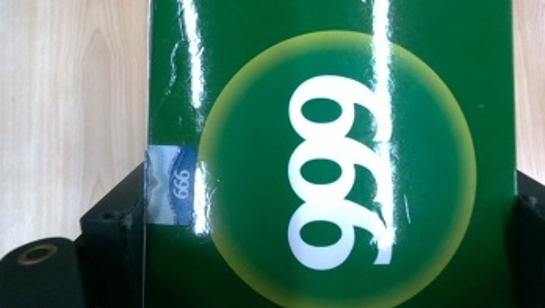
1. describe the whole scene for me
A shiny green package with large white digits inside a yellow-edged circle fills most of the view, and a small blue and white sticker sits near its left edge. Black gripper parts are visible on both sides, with a light wood-look surface behind.
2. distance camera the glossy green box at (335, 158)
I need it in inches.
2.3 inches
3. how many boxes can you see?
There is one box in view.
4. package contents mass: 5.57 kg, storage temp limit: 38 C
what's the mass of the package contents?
5.57 kg
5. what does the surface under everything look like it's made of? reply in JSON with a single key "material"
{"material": "wood or wood-effect laminate"}
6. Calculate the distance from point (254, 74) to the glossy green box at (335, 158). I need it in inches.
0.8 inches
